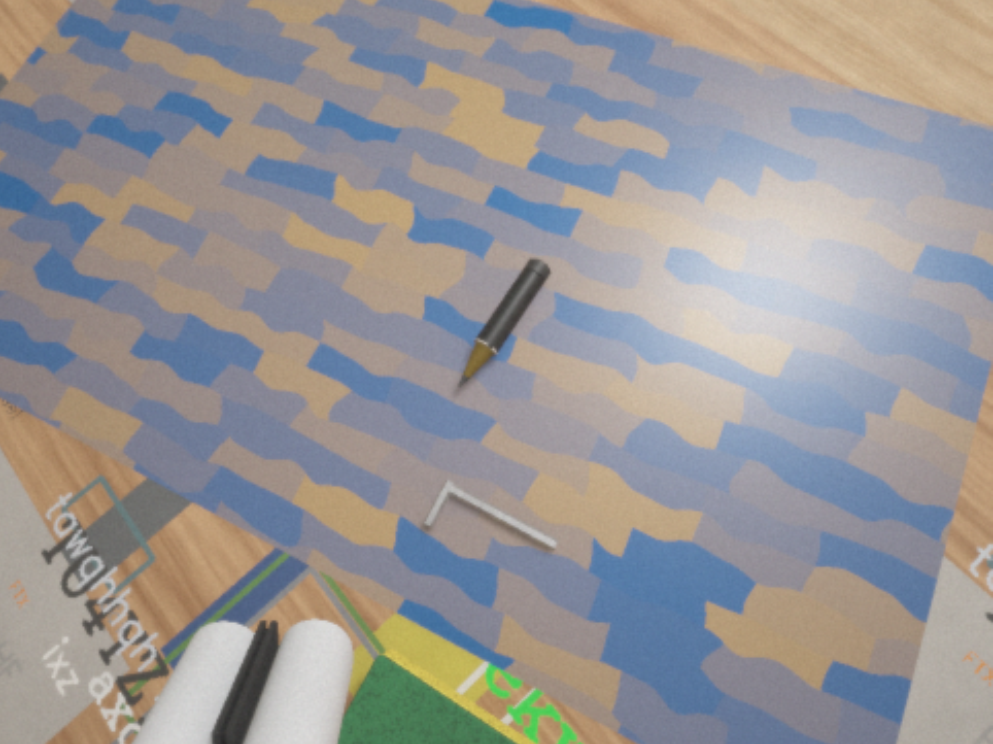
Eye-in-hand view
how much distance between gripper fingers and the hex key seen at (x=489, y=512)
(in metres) Around 0.214 metres, I'd say.
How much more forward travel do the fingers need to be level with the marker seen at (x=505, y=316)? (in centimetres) The marker seen at (x=505, y=316) is 24.2 centimetres ahead.
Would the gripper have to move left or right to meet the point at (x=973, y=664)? Hmm, right.
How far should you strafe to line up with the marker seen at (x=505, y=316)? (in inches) For the marker seen at (x=505, y=316): 2.6 inches to the right.
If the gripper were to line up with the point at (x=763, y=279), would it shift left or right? The point at (x=763, y=279)? right.
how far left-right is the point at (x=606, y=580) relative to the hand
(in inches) It's 4.5 inches to the right.
